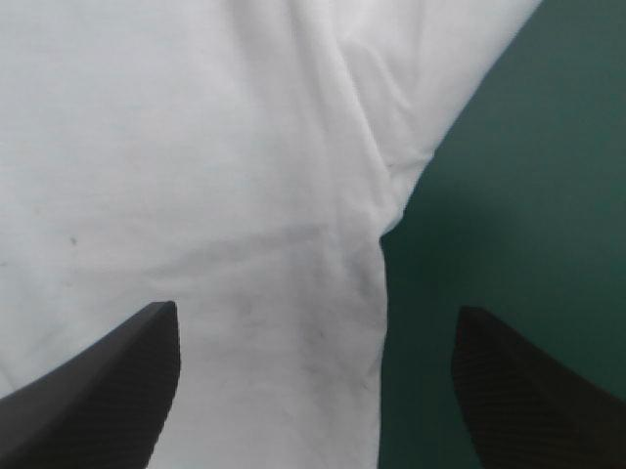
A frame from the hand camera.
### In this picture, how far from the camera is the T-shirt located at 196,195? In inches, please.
roughly 6.2 in

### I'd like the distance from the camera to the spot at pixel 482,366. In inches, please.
roughly 4.1 in

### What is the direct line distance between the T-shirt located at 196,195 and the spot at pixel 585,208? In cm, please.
roughly 12.3 cm

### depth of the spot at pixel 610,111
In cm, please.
roughly 14.4 cm

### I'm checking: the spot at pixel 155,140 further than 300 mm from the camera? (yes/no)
no

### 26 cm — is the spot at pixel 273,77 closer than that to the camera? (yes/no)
yes

